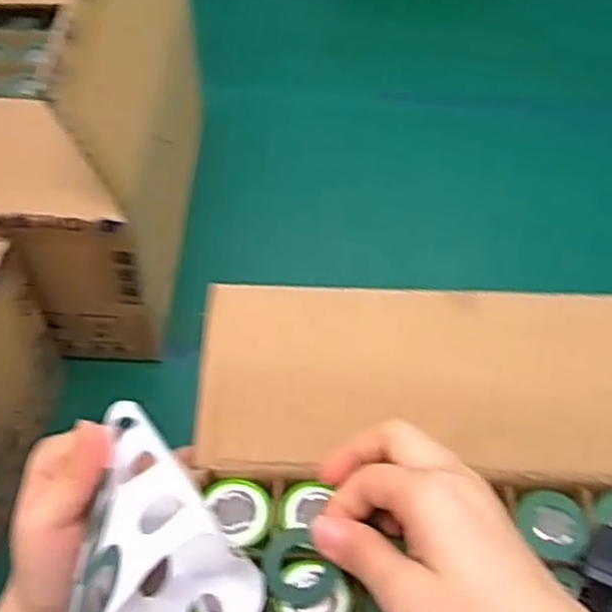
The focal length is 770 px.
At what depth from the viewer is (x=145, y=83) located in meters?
0.509

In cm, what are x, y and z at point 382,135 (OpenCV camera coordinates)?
(8.4, -18.7, 84.3)

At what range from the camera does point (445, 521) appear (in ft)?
0.923

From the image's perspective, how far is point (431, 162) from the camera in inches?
32.87

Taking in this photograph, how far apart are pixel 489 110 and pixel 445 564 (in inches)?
26.59

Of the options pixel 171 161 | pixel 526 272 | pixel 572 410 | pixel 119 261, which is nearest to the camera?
pixel 572 410

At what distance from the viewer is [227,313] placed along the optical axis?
38.9cm

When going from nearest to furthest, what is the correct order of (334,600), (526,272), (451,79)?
(334,600) → (526,272) → (451,79)

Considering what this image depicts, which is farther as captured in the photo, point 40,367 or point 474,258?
point 474,258

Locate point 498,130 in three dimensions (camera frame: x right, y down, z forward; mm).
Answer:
(210, -191, 837)

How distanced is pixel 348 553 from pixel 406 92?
2.173 feet

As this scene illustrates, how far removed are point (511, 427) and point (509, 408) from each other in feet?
0.034

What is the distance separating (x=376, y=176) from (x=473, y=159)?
0.347ft

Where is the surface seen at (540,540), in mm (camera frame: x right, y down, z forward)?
(107, 107, 349)

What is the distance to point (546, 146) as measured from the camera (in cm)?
81.3

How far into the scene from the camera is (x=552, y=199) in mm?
789

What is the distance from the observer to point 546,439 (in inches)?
14.45

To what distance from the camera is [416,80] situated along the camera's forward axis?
0.875 meters

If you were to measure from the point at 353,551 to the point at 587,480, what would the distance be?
0.416 feet

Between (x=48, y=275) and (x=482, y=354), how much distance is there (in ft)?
0.897

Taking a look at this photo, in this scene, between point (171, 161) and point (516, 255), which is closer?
point (171, 161)

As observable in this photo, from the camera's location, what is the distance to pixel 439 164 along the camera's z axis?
2.735 feet

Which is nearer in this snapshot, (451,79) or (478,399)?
(478,399)
